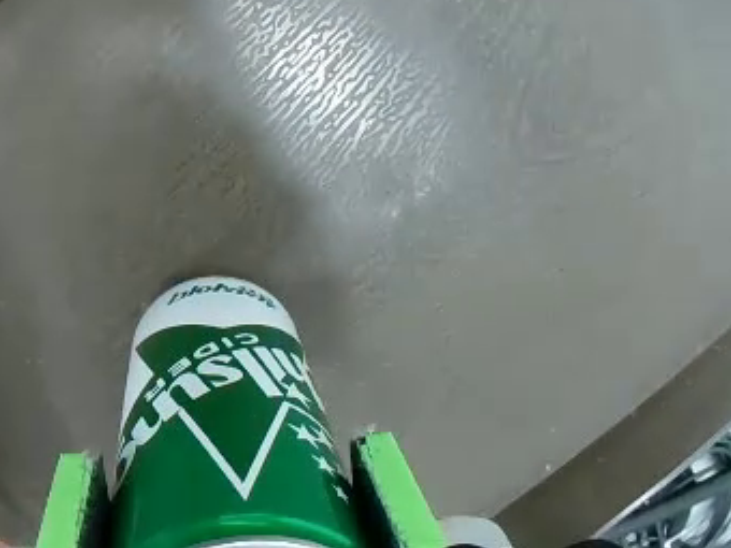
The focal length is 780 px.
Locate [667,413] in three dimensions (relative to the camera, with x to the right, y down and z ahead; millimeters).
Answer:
(122, 56, 294)

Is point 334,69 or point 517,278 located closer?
point 334,69

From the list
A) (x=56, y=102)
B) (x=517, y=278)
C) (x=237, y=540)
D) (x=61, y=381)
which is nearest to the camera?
(x=237, y=540)

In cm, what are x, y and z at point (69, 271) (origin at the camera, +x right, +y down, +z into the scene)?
(-9.4, 0.0, 23.6)

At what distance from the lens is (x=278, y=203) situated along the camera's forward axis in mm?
248

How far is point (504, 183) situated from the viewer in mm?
266

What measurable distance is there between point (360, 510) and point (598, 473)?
0.174 meters

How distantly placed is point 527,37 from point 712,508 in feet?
2.483

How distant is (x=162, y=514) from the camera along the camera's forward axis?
0.129 meters

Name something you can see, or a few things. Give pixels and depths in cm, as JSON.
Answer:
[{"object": "green can", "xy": [213, 375], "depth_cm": 17.4}, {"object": "dark tray", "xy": [469, 50], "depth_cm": 25.0}]

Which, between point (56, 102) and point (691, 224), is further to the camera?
point (691, 224)

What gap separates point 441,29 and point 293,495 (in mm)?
169

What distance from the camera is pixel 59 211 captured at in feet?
0.756

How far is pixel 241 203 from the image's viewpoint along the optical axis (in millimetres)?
245

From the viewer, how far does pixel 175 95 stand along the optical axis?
0.231 metres

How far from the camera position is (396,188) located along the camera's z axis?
0.257 metres

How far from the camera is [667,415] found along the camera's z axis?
0.293 meters

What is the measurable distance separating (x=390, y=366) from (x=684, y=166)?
0.137 meters
